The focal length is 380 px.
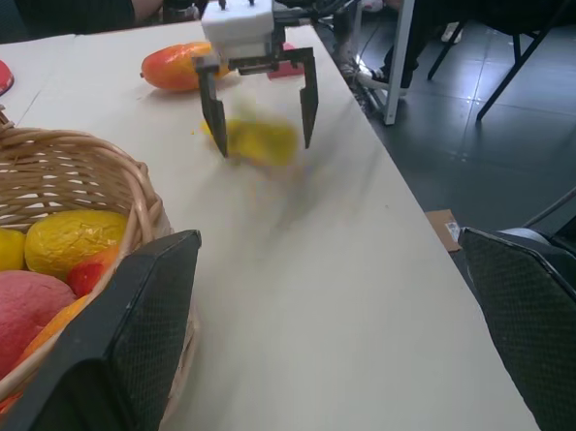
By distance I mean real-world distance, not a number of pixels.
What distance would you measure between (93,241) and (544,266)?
25.1cm

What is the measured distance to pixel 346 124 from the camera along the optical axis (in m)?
0.43

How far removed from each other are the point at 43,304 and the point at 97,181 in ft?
0.29

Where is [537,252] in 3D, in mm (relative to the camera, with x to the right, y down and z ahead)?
(49, 7, 74)

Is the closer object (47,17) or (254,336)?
(254,336)

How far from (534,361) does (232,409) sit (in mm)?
185

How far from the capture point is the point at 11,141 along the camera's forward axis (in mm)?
245

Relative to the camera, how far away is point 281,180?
362mm

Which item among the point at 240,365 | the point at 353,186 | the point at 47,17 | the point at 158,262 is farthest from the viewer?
the point at 47,17

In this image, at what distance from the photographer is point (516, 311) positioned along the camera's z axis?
0.08 m

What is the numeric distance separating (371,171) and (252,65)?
0.505ft

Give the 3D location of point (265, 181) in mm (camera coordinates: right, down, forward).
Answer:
(-21, -32, 362)

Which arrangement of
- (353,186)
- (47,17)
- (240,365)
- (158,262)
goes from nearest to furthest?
(158,262), (240,365), (353,186), (47,17)

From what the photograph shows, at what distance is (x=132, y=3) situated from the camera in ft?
3.08

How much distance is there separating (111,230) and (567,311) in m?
0.25

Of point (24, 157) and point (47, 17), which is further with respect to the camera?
point (47, 17)

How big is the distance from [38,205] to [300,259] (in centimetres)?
19.8

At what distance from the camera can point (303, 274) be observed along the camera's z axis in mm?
286

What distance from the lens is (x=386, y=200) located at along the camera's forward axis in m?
0.34

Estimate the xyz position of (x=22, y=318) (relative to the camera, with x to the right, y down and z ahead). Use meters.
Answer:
(-0.141, 0.055, 0.200)

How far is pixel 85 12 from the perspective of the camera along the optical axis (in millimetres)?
909

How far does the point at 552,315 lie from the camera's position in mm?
67

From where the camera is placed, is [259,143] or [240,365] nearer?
[240,365]
